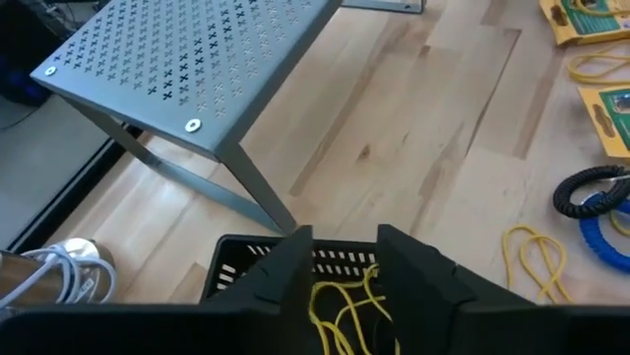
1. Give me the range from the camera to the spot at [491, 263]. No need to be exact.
23 centimeters
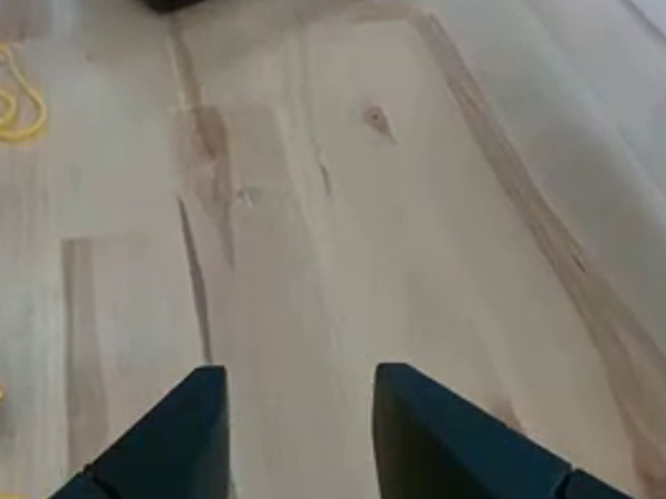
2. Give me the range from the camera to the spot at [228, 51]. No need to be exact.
36 centimeters
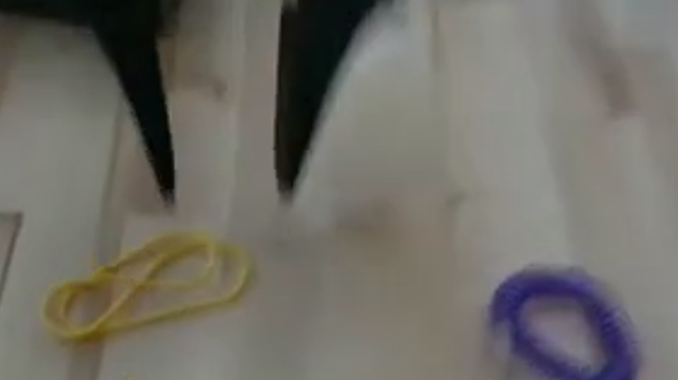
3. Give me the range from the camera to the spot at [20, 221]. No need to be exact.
31 centimeters
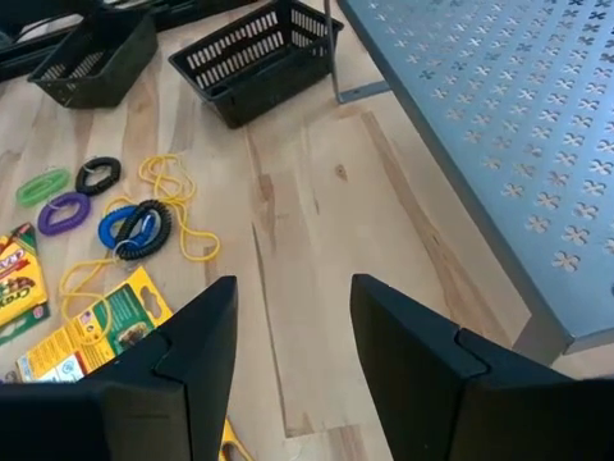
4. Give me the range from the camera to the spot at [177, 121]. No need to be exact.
45 centimeters
